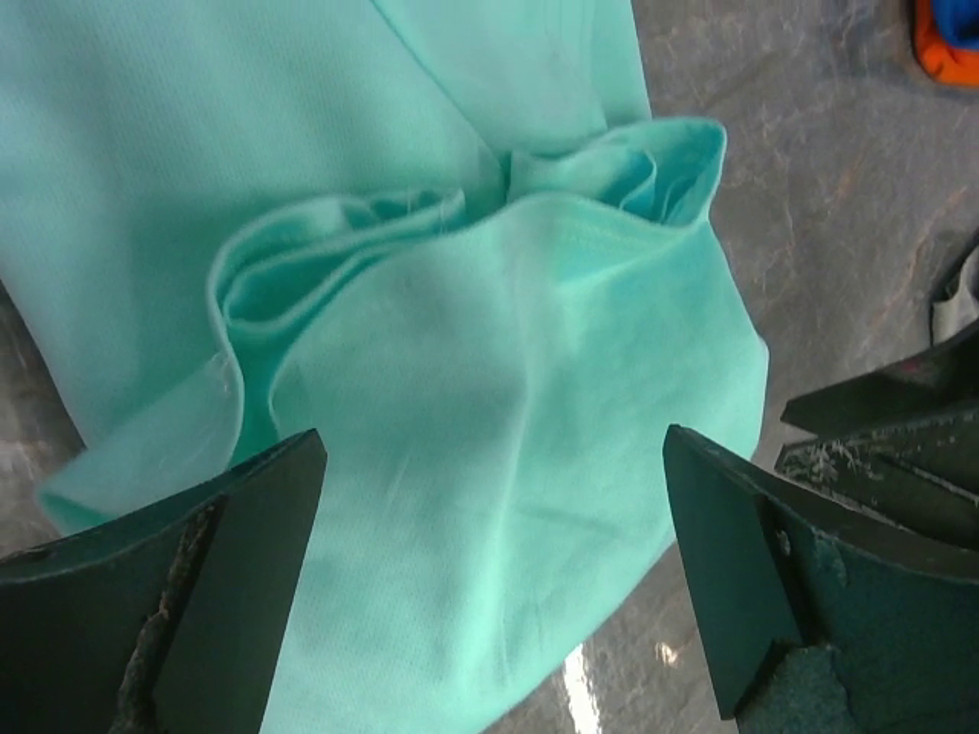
Along the gripper's pointing direction, how far is the fingertip plane from the mint cloth at pixel (406, 228) (millimetres)? Number only.
=> 42
Is the mint cloth at pixel (406, 228) found on the right side of the jaws from the camera's view? Return a boolean.
=> false
